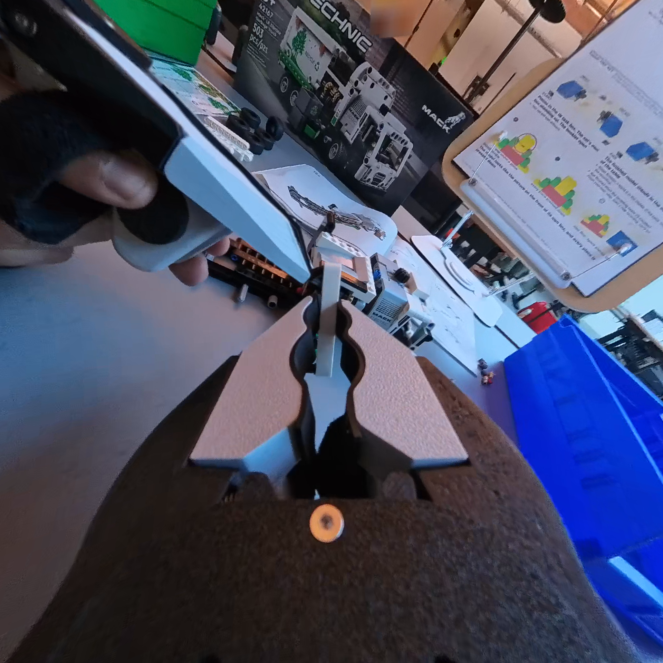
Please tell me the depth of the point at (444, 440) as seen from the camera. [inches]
2.7 in
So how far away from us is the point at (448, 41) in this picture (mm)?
4769 mm
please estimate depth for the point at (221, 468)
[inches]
2.5 in
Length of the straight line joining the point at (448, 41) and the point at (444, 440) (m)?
7.135 m
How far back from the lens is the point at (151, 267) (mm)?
116 mm
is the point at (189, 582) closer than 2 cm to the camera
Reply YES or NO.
NO
